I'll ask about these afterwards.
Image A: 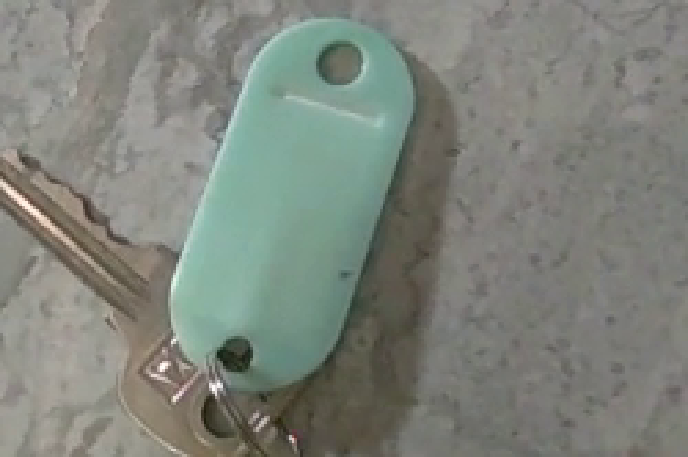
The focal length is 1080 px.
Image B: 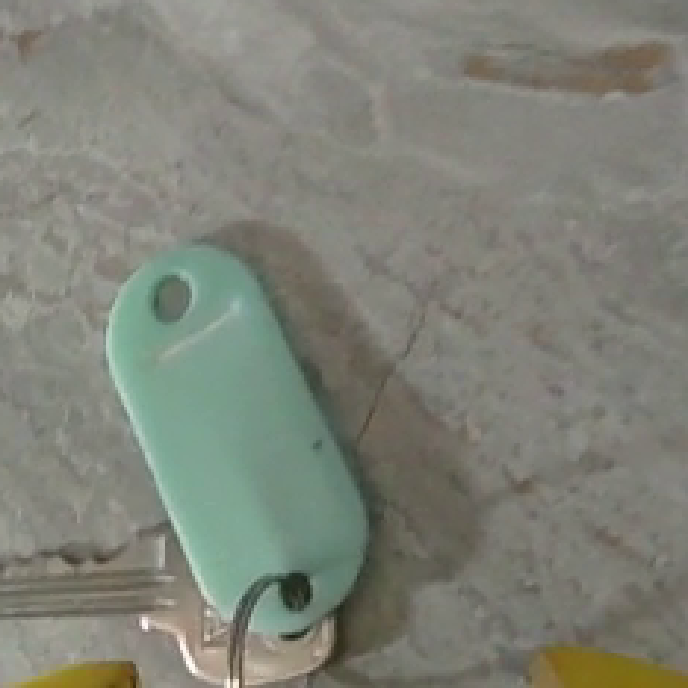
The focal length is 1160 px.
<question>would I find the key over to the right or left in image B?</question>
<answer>Left.</answer>
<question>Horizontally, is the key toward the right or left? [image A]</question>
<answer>Left.</answer>
